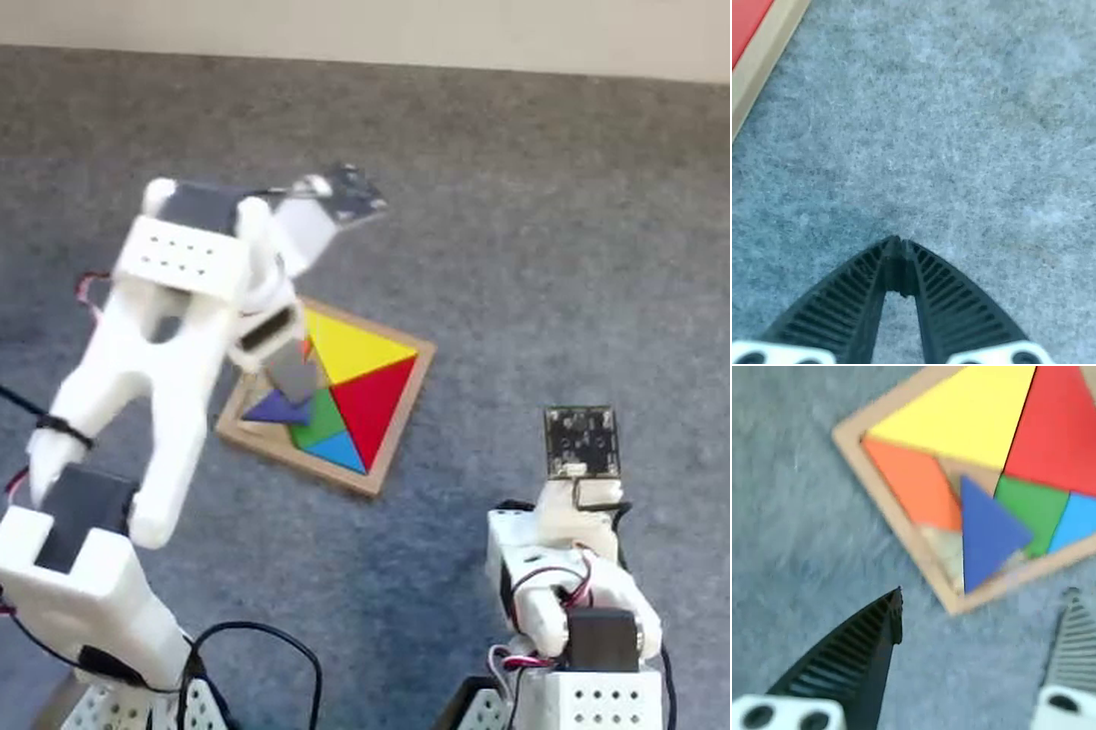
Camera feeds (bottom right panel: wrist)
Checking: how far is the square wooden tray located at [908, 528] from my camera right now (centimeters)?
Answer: ~18.0 cm.
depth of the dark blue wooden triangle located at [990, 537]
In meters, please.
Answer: ~0.173 m.
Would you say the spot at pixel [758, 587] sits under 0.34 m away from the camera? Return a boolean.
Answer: True
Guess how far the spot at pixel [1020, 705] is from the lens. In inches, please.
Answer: ~8.7 in.
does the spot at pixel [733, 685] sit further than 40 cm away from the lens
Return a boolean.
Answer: False
